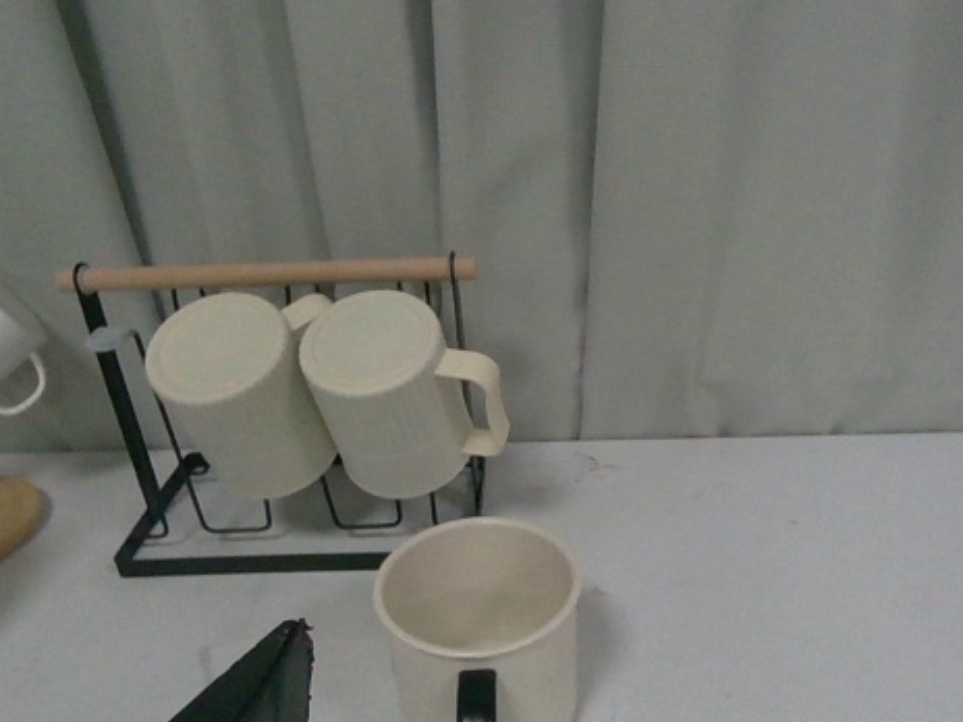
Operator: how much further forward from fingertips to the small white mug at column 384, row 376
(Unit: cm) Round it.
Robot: It's 30 centimetres.
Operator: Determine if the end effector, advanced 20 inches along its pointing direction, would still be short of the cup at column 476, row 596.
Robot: nope
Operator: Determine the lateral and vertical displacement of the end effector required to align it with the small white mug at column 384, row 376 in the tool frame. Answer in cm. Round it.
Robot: To line the gripper up with the small white mug at column 384, row 376 in its own frame, it should move 9 centimetres left and 11 centimetres down.
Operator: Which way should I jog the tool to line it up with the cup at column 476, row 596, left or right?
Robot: Left!
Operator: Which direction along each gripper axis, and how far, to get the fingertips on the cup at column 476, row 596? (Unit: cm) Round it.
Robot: Measured from the fingertips in the gripper's own frame, the cup at column 476, row 596 lies 5 centimetres left, 22 centimetres down and 26 centimetres forward.
